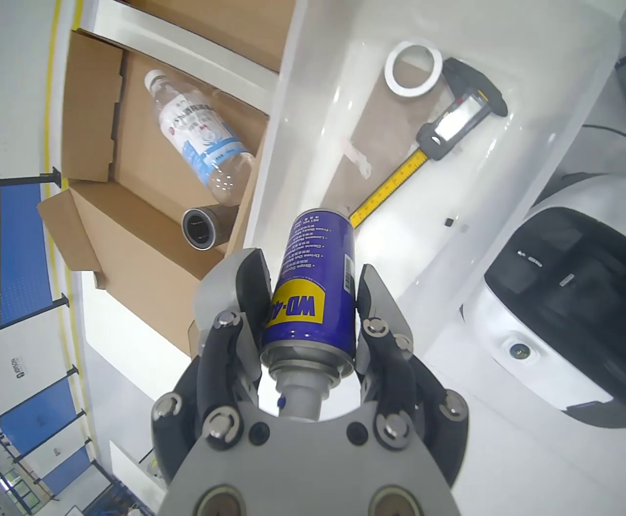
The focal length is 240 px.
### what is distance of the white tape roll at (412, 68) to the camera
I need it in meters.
0.208 meters

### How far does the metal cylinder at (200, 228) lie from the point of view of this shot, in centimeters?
29.2 centimeters

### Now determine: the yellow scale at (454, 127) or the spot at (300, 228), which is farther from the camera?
The yellow scale at (454, 127)

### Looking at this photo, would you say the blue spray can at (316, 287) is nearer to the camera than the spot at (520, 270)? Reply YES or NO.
YES

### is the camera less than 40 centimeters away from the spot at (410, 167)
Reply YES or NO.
YES

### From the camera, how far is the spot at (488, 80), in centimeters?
18.4 centimeters

